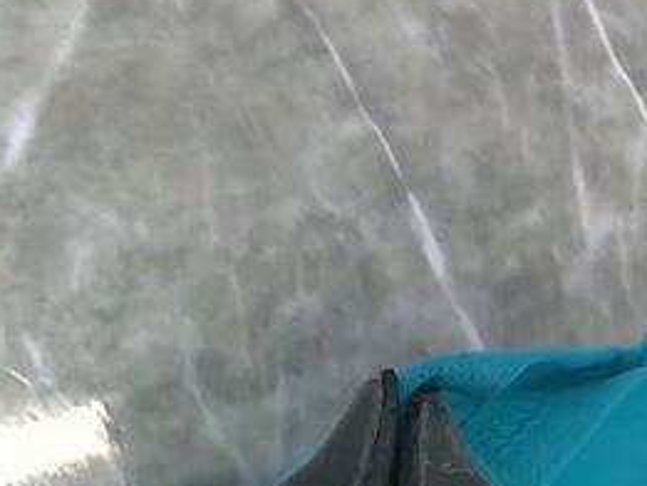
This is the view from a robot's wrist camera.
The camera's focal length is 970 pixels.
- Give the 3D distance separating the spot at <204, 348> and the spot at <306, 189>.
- Straight line: 2.4 inches.
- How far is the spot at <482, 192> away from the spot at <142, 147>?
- It's about 4.5 inches.
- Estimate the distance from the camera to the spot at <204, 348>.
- It's 12.4 inches away.
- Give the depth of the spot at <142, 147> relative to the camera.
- 12.7 inches or so.
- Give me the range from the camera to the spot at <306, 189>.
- Close to 13.0 inches.
